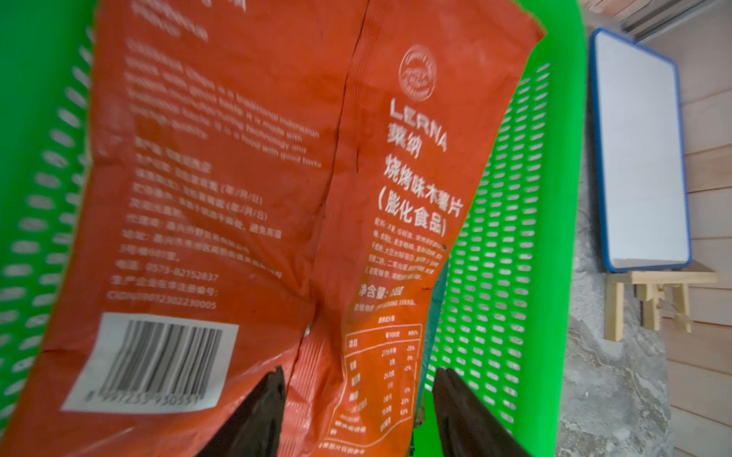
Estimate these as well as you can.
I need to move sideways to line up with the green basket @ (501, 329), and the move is 89 millimeters to the right.
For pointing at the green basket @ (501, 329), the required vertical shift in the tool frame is down.
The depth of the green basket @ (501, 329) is 162 millimeters.
